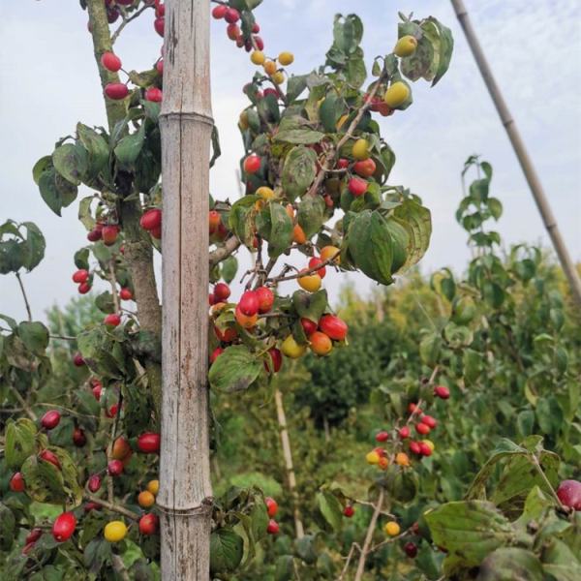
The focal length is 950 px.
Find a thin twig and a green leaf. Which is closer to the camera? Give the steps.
Thin twig: at (24, 296), depth ≈ 116.0 cm
Green leaf: at (468, 530), depth ≈ 72.5 cm
Comparison: 72.5 < 116.0
Closer to the camera: green leaf
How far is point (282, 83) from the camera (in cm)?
111.7
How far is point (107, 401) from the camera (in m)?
1.10
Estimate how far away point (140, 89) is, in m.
1.01
